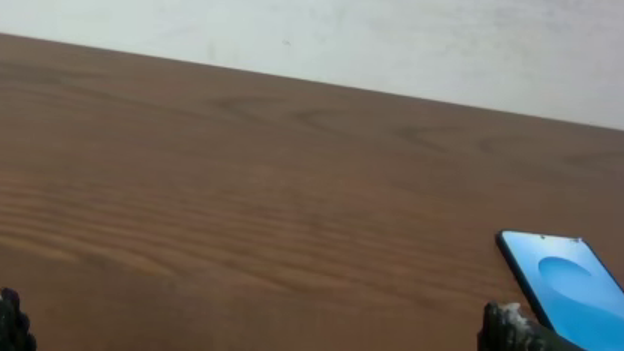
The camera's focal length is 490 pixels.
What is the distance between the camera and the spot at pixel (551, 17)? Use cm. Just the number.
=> 59.1
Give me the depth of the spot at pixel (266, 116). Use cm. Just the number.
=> 51.1
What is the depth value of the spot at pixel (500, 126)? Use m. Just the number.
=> 0.606
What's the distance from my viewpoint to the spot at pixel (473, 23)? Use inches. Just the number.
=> 23.2
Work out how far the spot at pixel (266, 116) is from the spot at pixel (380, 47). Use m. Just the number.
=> 0.181
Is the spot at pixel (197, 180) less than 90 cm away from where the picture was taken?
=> yes
